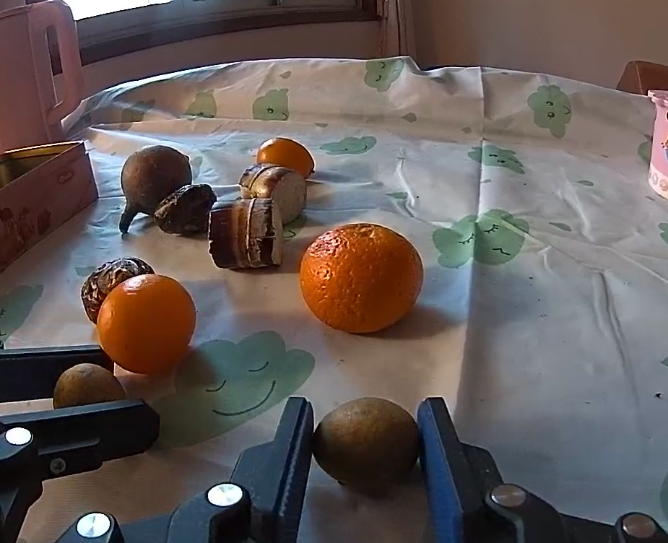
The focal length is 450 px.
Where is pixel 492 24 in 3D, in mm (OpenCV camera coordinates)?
(858, -1402, 2094)

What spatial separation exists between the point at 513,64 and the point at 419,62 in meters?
0.578

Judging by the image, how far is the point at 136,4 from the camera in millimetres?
1239

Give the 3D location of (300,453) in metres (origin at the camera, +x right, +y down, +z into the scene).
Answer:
(-0.008, 0.042, 0.096)

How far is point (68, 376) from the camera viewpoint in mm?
122

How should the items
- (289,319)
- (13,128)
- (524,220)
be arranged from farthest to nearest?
(13,128) > (524,220) > (289,319)

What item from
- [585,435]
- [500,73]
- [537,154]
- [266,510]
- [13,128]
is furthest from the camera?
[13,128]

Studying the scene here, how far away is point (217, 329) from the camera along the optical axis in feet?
0.572

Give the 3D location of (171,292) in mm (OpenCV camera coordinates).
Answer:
(-58, 7, 150)

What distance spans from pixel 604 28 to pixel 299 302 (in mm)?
2449

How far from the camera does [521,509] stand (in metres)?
0.067

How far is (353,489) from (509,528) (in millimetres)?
55

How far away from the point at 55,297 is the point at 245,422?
0.142 meters

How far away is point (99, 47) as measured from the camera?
3.641 ft

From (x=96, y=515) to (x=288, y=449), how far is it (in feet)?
0.148

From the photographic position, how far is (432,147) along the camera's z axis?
36.1 centimetres

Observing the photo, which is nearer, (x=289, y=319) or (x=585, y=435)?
(x=585, y=435)

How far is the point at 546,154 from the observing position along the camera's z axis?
0.344 meters

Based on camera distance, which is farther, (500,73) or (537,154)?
(500,73)

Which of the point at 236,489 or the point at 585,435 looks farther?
the point at 585,435

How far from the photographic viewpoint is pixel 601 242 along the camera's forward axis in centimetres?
21.8

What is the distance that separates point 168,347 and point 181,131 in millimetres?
360

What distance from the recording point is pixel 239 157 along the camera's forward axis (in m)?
0.354
